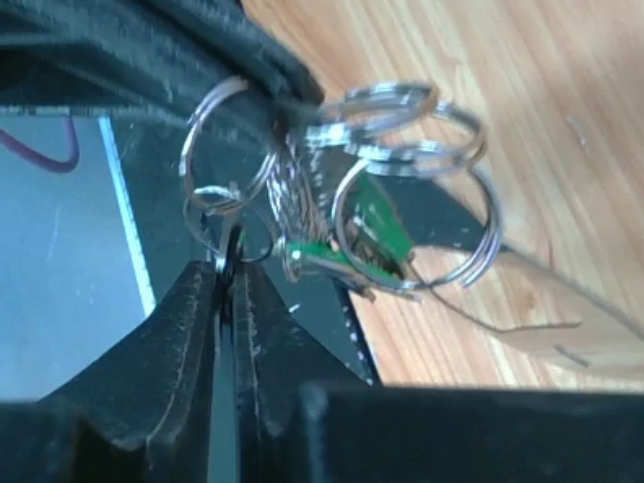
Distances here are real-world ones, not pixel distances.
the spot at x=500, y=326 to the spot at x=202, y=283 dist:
18.8 cm
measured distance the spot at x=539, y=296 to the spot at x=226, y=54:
20.4 cm
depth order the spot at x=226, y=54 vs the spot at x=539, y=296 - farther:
the spot at x=539, y=296
